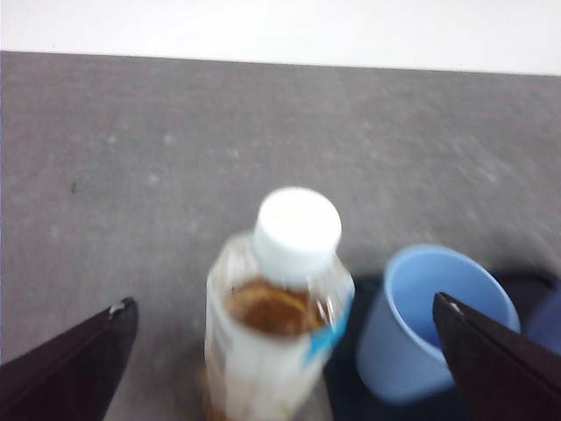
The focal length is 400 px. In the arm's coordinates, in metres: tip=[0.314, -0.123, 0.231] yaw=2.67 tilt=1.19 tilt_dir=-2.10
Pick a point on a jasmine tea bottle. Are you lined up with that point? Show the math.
Jasmine tea bottle: pixel (279, 307)
Spot straight below the gripper: below the image
Offset right in the image ≈ -0.001 m
Offset up in the image ≈ 0.017 m
Image right, in the arm's axes = (cos(yaw), sin(yaw)) = (cos(2.67), sin(2.67)) = (-0.891, 0.454)
Image up, in the arm's axes = (-sin(yaw), cos(yaw)) = (-0.454, -0.891)
Move = offset right × image right + offset up × image up = -0.001 × (-0.891, 0.454) + 0.017 × (-0.454, -0.891) = (-0.007, -0.016) m
Target = tip + move = (0.314, -0.123) + (-0.007, -0.016) = (0.307, -0.139) m
Distance to move = √((-0.007)² + (-0.016)²) = 0.017 m
Lined up (within 0.02 m)? 0.017 < 0.02, so yes
